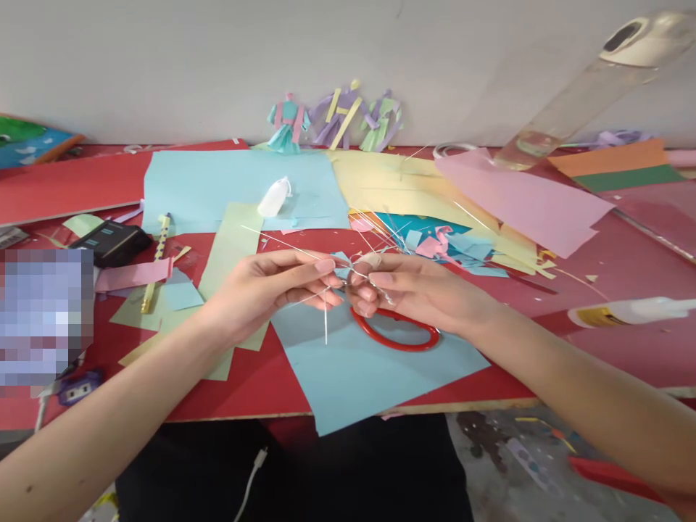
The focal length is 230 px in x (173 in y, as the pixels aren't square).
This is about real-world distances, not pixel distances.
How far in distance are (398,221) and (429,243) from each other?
0.205 ft

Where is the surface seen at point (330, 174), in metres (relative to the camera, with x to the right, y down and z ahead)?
(-0.032, -0.196, 0.407)

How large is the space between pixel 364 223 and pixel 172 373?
12.48 inches

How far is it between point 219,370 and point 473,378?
0.791ft

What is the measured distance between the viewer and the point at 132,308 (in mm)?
209

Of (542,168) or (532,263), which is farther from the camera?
(542,168)

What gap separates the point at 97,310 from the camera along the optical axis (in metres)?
0.198

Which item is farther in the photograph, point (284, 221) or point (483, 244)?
point (483, 244)

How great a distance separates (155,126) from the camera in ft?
1.199

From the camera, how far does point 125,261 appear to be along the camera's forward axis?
228 mm

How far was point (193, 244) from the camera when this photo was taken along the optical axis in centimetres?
27.3

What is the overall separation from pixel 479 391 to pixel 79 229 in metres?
0.533

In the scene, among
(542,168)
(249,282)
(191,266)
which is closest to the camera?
(249,282)

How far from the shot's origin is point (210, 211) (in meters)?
0.303

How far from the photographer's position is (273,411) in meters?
0.195

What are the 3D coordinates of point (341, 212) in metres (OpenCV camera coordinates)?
(-0.012, -0.097, 0.359)

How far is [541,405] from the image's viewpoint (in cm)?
26.4

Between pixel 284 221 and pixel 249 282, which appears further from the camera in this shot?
pixel 284 221

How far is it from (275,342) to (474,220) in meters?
0.362

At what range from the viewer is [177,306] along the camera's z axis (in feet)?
0.726

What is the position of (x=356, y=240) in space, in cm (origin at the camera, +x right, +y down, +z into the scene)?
(0.9, -3.8, 33.6)

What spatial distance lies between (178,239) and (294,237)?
0.159 meters

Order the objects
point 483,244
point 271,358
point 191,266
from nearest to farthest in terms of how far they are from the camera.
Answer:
point 271,358, point 191,266, point 483,244
